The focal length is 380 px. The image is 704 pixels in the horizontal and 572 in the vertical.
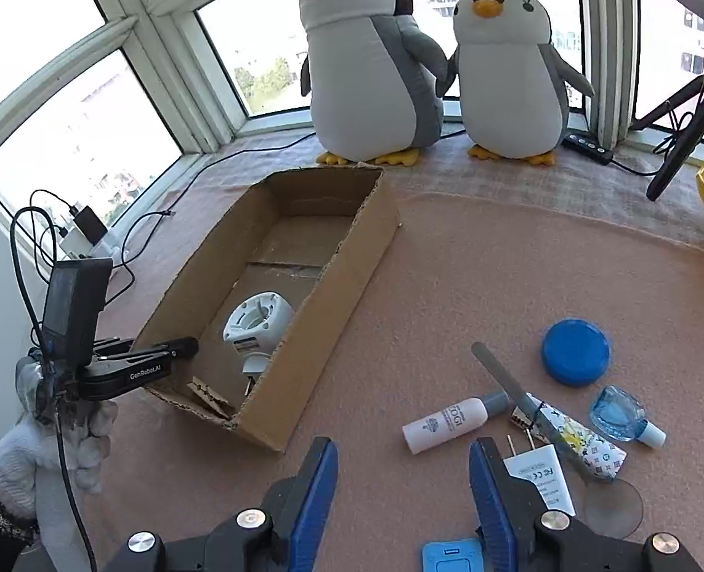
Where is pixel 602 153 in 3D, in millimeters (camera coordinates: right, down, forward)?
(289, -175, 369)

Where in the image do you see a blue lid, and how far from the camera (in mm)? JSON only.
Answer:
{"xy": [576, 351], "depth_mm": 227}

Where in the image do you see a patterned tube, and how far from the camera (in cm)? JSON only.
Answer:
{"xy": [579, 442], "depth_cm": 18.9}

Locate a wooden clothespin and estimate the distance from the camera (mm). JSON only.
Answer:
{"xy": [210, 396], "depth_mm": 305}

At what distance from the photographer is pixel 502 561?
0.189 ft

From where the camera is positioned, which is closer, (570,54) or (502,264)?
(502,264)

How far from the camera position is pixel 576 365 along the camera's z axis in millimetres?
221

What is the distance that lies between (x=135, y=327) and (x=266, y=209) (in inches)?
9.16

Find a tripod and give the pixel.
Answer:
(703, 106)

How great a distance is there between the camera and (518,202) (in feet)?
1.187

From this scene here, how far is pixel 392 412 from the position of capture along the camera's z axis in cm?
25.9

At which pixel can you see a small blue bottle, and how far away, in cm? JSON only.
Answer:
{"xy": [619, 414], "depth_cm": 18.8}

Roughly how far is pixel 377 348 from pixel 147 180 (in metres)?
0.678

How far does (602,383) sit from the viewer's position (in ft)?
0.712

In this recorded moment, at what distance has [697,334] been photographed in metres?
0.207

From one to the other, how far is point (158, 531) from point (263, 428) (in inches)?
6.32

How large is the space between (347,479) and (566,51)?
20.85 inches

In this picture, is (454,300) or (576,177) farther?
(576,177)

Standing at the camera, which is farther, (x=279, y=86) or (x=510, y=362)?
(x=279, y=86)

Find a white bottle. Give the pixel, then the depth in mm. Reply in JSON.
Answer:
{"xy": [450, 423], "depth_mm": 221}

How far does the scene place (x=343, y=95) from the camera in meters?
0.434

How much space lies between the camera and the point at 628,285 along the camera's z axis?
258mm

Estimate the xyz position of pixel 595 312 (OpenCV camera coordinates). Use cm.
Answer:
(18.8, 1.5, 25.3)
